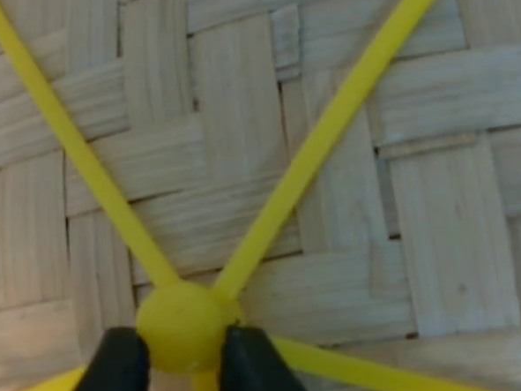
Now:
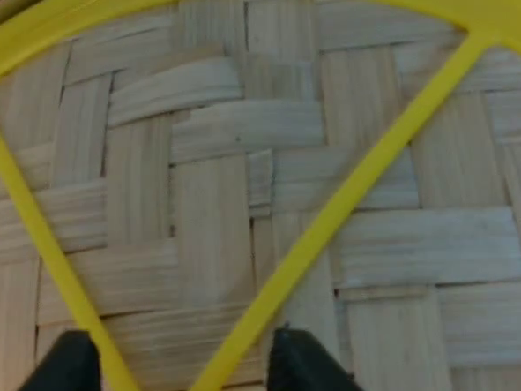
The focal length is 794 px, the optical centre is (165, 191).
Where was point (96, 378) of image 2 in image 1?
on the gripper
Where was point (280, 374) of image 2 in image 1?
on the gripper
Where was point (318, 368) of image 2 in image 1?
on the gripper
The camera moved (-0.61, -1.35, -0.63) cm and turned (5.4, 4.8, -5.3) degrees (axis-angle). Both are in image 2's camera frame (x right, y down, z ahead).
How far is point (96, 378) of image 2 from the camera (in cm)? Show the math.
In image 1: it moves with the camera, so can't triangulate
Estimated depth ~ 10.4 cm
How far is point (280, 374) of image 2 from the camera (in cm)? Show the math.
In image 1: it moves with the camera, so can't triangulate
Estimated depth ~ 10.6 cm
